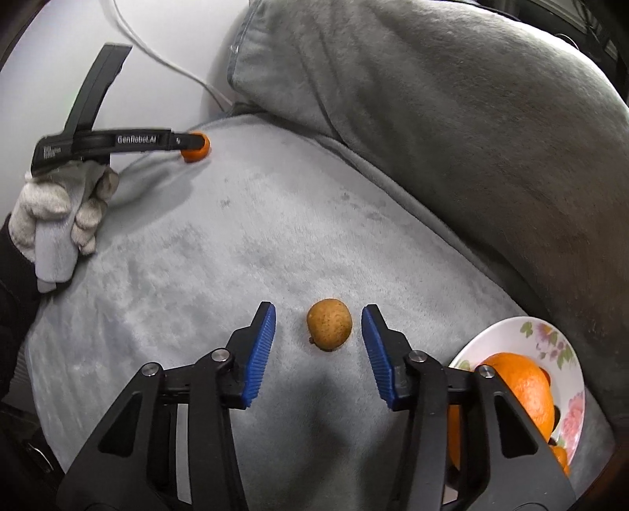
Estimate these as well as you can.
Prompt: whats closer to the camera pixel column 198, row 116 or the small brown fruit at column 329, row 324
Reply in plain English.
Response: The small brown fruit at column 329, row 324, by the look of it.

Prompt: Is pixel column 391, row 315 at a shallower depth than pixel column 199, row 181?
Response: yes

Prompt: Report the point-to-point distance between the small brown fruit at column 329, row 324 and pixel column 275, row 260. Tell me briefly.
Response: About 68 millimetres.

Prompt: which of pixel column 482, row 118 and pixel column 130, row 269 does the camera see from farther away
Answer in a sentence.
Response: It would be pixel column 130, row 269.

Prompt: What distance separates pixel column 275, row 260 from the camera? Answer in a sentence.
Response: Its depth is about 176 millimetres.

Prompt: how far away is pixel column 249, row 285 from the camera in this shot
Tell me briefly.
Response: Roughly 164 millimetres.

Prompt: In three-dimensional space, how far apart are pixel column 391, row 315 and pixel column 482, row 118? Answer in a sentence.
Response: I'd say 148 millimetres.

